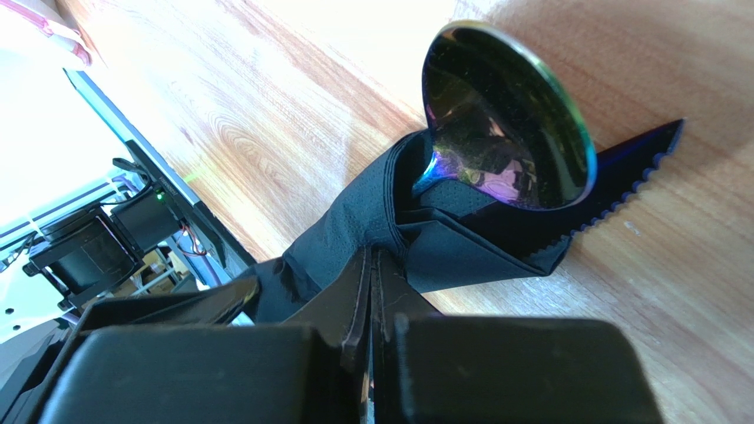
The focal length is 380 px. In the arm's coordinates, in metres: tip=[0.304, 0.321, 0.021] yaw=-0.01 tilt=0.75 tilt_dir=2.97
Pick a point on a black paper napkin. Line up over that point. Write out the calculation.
Black paper napkin: at (460, 251)
Going straight down, the gripper lands at: (388, 239)
Gap right in the image ≈ 0.036 m
Gap up in the image ≈ 0.028 m (measured in the arm's xy plane; from this camera angle, the point appears below the landing spot)
Image right, in the arm's axes = (cos(yaw), sin(yaw)) = (cos(-0.01), sin(-0.01)) = (1.000, -0.010)
Image up, in the arm's axes = (-sin(yaw), cos(yaw)) = (0.010, 1.000)
Move = gap right × image right + gap up × image up = 0.036 × (1.000, -0.010) + 0.028 × (0.010, 1.000) = (0.036, 0.028) m
New position = tip + move = (0.304, 0.321) + (0.036, 0.028) = (0.340, 0.349) m
Distance to move = √(0.036² + 0.028²) = 0.046 m
Lined up before the move (within 0.02 m)? 0.046 ≥ 0.02, so no
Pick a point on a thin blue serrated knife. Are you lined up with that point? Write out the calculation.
Thin blue serrated knife: at (633, 172)
Going straight down, the gripper lands at: (388, 239)
Gap right in the image ≈ 0.064 m
Gap up in the image ≈ 0.072 m
Image right, in the arm's axes = (cos(yaw), sin(yaw)) = (cos(-0.01), sin(-0.01)) = (1.000, -0.010)
Image up, in the arm's axes = (-sin(yaw), cos(yaw)) = (0.010, 1.000)
Move = gap right × image right + gap up × image up = 0.064 × (1.000, -0.010) + 0.072 × (0.010, 1.000) = (0.065, 0.071) m
New position = tip + move = (0.304, 0.321) + (0.065, 0.071) = (0.369, 0.392) m
Distance to move = √(0.065² + 0.071²) = 0.096 m
Lined up (within 0.02 m)? 0.096 ≥ 0.02, so no
